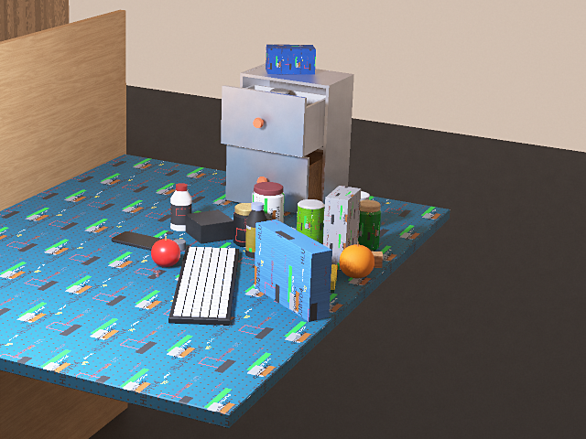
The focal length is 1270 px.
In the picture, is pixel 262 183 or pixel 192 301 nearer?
pixel 192 301

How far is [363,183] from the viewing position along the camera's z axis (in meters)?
6.593

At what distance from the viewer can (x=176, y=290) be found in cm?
282.6

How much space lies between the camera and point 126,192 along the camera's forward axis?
351.7 centimetres

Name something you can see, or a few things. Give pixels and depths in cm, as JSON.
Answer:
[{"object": "bottle", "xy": [179, 207], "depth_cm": 321.5}]

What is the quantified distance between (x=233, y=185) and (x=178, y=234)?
0.950ft

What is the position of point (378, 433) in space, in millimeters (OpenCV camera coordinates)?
(273, 686, 4060)

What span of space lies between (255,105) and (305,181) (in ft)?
0.779

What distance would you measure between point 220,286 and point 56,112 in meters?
0.921

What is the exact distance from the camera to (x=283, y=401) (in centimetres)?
424.3

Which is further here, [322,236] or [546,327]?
[546,327]

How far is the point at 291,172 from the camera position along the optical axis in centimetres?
334.5

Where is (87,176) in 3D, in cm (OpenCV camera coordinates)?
(-59.0, -12.5, 364.6)

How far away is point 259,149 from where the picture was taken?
10.921ft

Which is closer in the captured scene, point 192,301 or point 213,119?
point 192,301

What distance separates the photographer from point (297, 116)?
10.672 ft

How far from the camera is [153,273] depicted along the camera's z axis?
2.953m

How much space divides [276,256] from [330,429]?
56.02 inches
